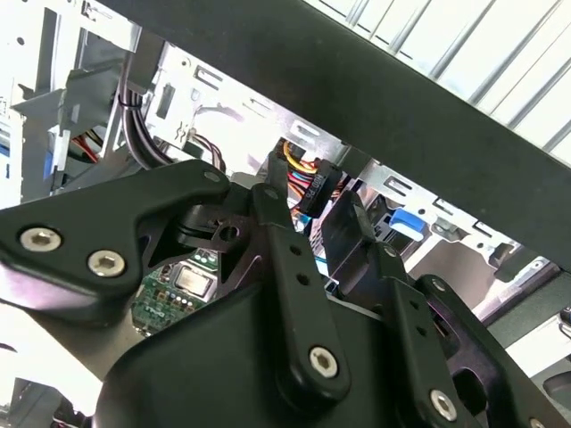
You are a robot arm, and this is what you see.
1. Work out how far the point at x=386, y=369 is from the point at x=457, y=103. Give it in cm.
10.0
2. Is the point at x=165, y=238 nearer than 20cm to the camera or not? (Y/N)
Y.
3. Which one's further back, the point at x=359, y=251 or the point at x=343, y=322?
point at x=359, y=251
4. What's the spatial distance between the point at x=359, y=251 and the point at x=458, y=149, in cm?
5.8
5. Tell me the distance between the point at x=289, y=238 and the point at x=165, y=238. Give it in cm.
4.1
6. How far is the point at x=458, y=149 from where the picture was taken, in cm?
13.8
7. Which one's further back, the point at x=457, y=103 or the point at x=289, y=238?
point at x=457, y=103
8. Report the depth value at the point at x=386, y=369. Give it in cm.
8.0
